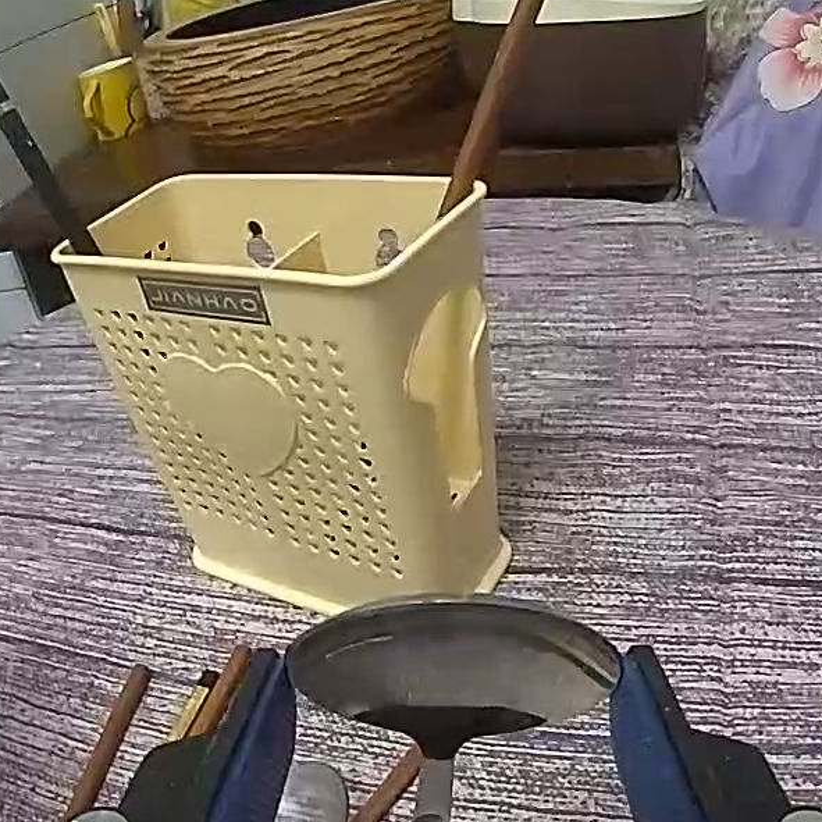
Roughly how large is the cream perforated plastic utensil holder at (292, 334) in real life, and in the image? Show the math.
True span: about 16.7 cm
Edges: (266, 175), (295, 603)
Apparent span = sqrt((295 - 266)^2 + (603 - 175)^2) = 429 px
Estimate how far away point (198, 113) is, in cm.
83.4
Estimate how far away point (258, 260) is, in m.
0.321
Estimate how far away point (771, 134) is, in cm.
69.4
